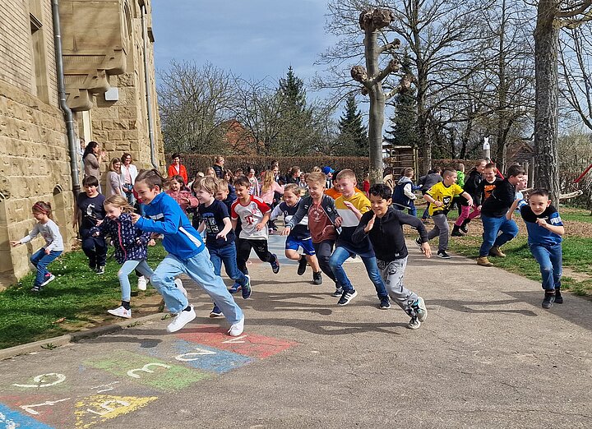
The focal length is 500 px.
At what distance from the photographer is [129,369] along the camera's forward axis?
4543mm

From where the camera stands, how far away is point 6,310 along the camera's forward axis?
646cm

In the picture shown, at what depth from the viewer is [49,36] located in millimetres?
11539

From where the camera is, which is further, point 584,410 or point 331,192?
point 331,192

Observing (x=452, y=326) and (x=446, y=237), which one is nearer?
(x=452, y=326)

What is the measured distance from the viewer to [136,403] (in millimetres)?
3818

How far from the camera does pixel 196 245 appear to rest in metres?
5.39

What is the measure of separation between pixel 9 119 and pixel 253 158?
23.2m

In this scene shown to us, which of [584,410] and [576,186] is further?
[576,186]

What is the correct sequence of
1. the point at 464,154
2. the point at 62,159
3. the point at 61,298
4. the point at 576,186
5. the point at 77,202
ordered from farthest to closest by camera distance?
the point at 464,154 → the point at 576,186 → the point at 62,159 → the point at 77,202 → the point at 61,298

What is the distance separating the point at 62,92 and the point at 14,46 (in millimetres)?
2697

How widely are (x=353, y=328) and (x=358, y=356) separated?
888 millimetres

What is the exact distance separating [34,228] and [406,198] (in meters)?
9.44

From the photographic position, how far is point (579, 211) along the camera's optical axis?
22.2 metres

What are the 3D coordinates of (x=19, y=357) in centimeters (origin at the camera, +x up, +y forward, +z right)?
(-142, 497, -276)

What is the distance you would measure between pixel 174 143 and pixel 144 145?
1904 cm

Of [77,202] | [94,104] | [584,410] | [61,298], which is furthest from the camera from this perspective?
[94,104]

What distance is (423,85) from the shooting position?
96.8ft

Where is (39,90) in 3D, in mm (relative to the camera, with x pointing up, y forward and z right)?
(2765, 11117, -5723)

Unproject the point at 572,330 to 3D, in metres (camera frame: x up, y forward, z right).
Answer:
(-1.27, 5.44, 3.03)

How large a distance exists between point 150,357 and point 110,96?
43.6ft

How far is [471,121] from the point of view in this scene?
96.5 feet

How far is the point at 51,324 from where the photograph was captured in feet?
19.5
